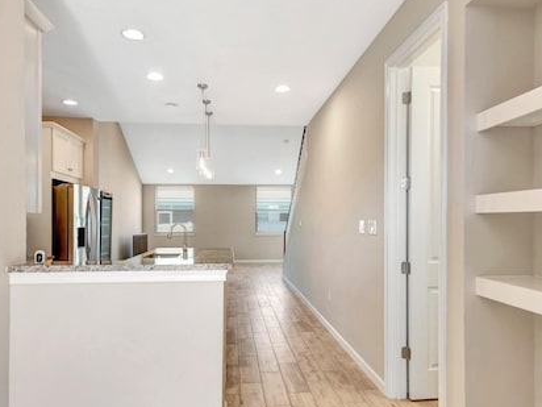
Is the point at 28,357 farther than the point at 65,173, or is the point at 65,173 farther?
the point at 65,173

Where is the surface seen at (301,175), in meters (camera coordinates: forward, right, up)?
(6.25, 0.49, 0.42)

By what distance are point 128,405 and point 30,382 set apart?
17.3 inches

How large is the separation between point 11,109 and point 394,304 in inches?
99.2

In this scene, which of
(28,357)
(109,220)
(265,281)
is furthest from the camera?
(265,281)

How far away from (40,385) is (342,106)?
3390mm

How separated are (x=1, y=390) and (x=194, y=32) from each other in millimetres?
2506

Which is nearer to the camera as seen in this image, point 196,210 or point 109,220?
point 109,220

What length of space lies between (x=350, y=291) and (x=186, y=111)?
3073mm

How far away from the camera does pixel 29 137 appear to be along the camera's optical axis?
2.05 m

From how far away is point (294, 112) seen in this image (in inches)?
201

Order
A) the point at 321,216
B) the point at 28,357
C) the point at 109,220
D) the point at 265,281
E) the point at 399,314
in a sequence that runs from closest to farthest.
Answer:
the point at 28,357
the point at 399,314
the point at 321,216
the point at 109,220
the point at 265,281

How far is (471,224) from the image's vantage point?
184 cm

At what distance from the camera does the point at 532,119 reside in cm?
170

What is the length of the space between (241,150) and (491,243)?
281 inches

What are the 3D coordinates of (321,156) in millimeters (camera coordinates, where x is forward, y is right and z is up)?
(4910, 628, 577)

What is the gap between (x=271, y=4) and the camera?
2.54 metres

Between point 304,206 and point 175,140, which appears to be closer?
point 304,206

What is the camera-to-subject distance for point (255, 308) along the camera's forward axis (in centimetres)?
541

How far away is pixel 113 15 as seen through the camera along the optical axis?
8.67 ft

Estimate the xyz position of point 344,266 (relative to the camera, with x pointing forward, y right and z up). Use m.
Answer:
(3.85, 0.73, -0.64)

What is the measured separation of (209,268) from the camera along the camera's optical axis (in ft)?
5.69

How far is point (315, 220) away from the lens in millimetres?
5256
